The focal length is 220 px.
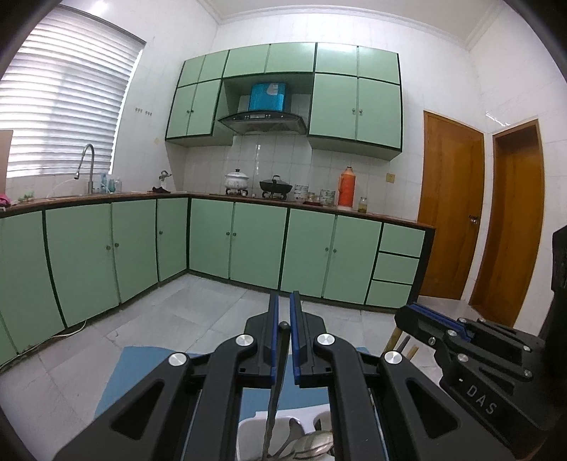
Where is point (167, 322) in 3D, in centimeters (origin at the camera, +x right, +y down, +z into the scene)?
(-74.8, 51.6, 118.7)

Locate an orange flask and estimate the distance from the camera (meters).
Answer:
(346,187), 1.565 meters

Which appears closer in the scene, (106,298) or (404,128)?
(106,298)

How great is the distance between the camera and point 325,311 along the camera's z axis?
5.299 feet

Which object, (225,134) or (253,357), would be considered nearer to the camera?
(253,357)

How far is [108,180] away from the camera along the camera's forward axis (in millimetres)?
1326

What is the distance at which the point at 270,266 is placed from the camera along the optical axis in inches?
69.80

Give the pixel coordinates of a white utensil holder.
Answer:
(255, 428)

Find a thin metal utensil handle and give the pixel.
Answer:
[276, 386]

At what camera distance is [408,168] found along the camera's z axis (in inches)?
71.66

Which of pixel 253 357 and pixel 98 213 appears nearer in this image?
pixel 253 357

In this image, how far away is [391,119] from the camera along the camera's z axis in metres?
1.397

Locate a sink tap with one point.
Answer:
[91,166]

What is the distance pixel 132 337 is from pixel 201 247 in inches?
42.78

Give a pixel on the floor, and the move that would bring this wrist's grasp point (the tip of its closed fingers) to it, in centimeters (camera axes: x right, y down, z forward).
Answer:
[170, 308], offset (-81.0, 44.2, 121.9)

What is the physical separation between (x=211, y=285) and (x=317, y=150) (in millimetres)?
1620

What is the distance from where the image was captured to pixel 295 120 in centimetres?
158.7

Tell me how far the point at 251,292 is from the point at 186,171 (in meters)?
1.671

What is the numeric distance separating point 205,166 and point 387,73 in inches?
84.74

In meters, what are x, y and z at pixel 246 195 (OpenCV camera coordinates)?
(-0.346, -0.419, 1.944)

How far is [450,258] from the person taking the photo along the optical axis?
1.877 meters

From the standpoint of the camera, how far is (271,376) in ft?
0.225
